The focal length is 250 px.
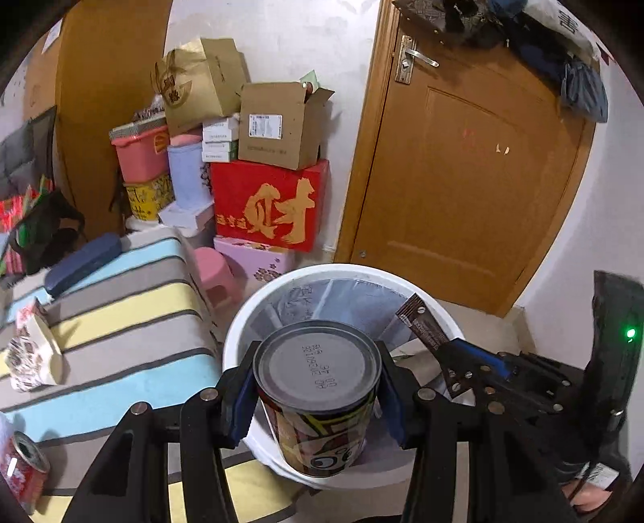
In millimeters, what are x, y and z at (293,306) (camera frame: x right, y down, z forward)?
(-31, 29, 299)

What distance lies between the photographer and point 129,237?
0.302 metres

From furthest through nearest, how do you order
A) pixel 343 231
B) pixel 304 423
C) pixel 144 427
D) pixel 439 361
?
pixel 343 231
pixel 439 361
pixel 304 423
pixel 144 427

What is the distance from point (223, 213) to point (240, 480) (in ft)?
2.930

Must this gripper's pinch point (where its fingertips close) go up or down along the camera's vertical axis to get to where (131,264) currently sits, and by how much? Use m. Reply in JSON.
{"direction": "up", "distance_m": 0.059}

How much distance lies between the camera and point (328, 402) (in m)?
0.081

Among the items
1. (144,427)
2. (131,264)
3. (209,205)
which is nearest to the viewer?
(144,427)

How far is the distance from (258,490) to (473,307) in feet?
3.922

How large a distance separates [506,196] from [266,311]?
35.78 inches

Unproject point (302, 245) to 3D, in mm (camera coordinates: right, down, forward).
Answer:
(-59, -134, 894)

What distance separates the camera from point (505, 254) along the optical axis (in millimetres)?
808

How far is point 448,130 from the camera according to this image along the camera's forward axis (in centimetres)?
60.2

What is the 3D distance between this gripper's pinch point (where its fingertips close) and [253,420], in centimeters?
8.5

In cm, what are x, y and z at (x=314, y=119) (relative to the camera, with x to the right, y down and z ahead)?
(-1.5, -48.1, 61.8)

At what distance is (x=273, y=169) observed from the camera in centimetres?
71.6

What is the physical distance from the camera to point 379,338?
32.9cm

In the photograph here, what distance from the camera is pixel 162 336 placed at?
0.663 ft

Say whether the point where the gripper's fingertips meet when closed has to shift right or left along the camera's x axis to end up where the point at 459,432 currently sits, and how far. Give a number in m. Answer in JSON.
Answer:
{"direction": "right", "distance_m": 0.046}

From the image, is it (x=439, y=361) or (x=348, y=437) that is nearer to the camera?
(x=348, y=437)

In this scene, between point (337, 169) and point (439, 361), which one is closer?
point (439, 361)

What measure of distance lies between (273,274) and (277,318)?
27.67 inches

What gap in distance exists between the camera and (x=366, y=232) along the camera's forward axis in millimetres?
935

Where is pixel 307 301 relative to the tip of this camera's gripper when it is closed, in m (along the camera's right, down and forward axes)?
(-0.014, -0.011, 0.178)

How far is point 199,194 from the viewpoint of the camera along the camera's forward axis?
826 millimetres

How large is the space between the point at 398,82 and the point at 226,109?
536 millimetres

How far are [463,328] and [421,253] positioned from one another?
1.295 ft

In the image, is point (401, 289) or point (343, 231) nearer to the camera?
point (401, 289)
